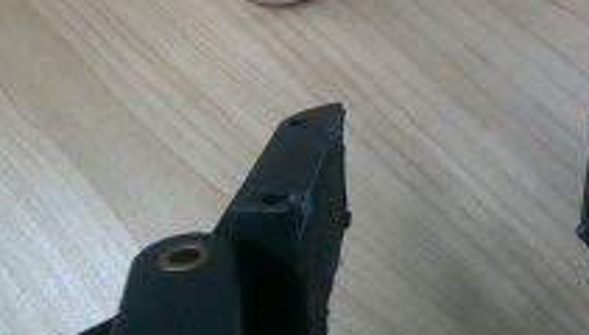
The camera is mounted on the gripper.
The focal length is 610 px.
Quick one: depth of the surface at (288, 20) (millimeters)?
Its depth is about 180 millimeters.
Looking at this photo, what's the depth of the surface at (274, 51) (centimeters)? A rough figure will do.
Roughly 18 centimeters from the viewpoint.
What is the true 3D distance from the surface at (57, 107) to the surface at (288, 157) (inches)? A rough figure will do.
Looks like 5 inches.
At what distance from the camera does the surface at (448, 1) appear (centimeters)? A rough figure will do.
Estimated at 17 centimeters.
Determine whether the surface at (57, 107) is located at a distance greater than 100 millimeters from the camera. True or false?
True
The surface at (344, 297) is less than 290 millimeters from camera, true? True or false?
True
